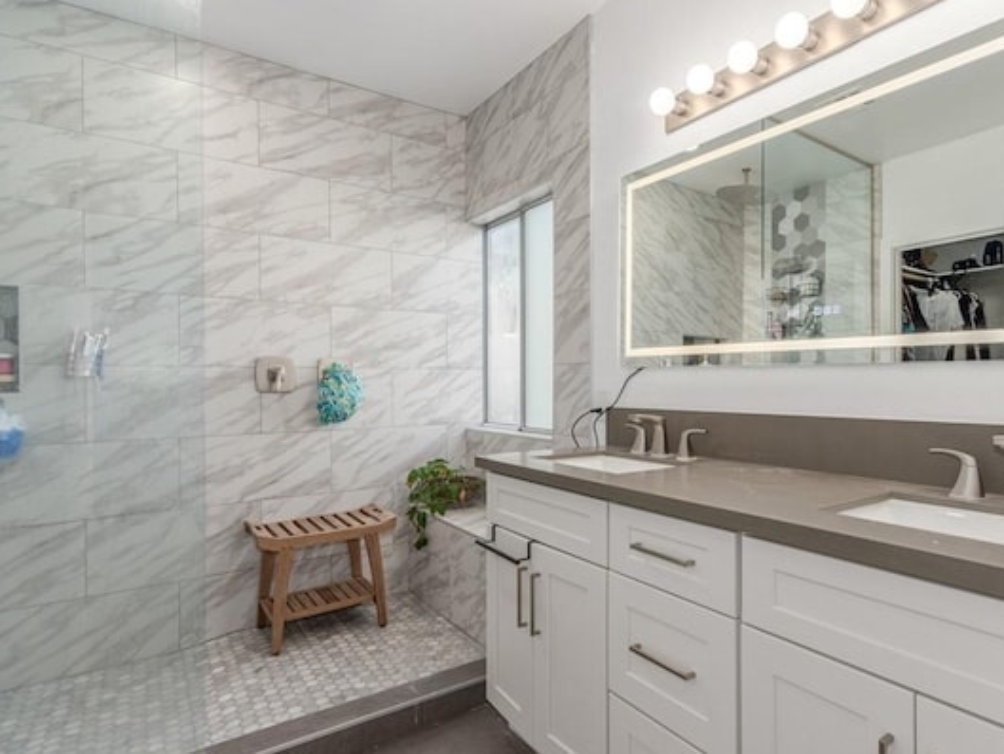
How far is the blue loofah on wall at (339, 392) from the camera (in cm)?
269.9
